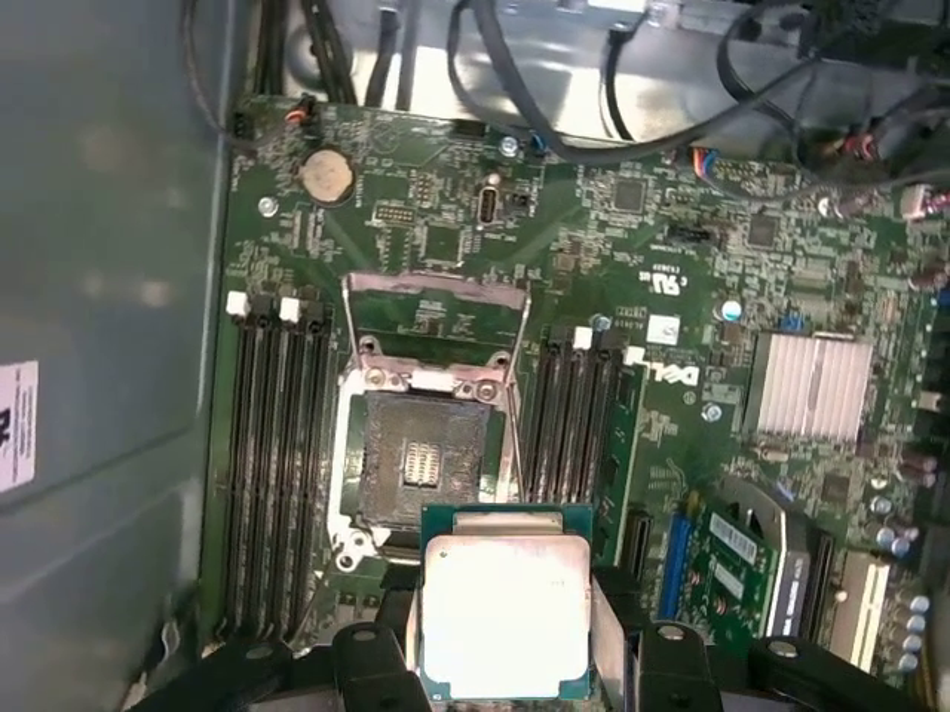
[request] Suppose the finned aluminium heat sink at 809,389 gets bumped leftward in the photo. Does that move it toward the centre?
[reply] Yes
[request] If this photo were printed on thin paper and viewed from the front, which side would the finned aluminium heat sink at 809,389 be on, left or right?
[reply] Right
